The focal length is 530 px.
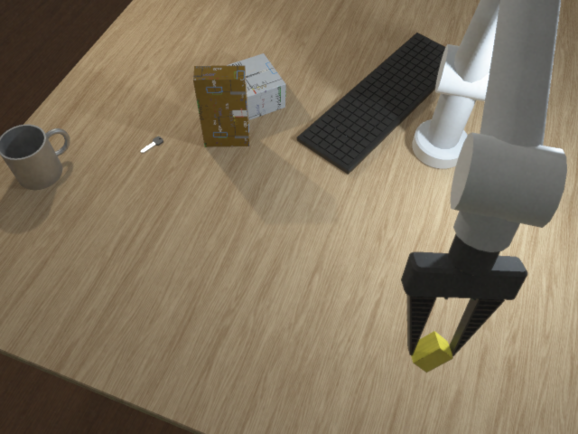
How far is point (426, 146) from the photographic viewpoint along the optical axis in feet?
3.347

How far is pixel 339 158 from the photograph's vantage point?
3.357 feet

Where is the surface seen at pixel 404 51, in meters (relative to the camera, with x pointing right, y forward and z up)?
(0.259, 1.197, 0.370)

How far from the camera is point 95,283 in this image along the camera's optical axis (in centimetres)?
88.7

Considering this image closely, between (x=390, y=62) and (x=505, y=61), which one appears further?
(x=390, y=62)

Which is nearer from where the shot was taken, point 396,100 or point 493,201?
point 493,201

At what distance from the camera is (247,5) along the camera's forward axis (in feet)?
4.278

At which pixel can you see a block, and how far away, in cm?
(432, 352), 68.5 cm

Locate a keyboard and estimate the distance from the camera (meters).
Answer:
(376, 105), 1.102 meters

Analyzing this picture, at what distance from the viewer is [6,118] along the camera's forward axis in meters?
2.354

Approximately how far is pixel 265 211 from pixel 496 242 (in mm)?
499

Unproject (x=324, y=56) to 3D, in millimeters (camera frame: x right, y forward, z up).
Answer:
(81, 1208, 363)

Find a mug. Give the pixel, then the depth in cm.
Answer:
(37, 165), 94.2 cm

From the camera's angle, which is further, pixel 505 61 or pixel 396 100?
pixel 396 100

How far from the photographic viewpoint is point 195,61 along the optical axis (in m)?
1.190

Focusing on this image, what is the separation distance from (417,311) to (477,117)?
24.22 inches

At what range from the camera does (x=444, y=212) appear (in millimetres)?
978

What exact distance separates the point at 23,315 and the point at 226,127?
473mm

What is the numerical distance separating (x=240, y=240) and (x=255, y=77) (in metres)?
0.350

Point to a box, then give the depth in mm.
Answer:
[222,105], 960 mm

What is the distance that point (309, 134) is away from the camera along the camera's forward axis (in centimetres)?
105.5
